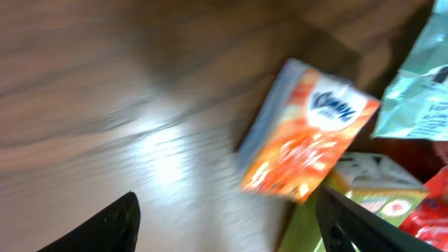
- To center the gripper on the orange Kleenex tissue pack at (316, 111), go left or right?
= right
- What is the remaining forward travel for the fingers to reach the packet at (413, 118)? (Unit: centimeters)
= 5.0
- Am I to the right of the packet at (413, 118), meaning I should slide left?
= Nope
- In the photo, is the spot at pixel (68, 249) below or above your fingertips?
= Below
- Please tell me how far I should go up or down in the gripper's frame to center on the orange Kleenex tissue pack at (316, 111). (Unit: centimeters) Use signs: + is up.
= 2.9
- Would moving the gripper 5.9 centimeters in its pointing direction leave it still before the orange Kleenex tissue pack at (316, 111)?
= Nope
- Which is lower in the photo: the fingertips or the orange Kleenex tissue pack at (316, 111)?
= The fingertips
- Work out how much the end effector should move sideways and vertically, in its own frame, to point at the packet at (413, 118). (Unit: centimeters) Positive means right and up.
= (11.1, 2.0)
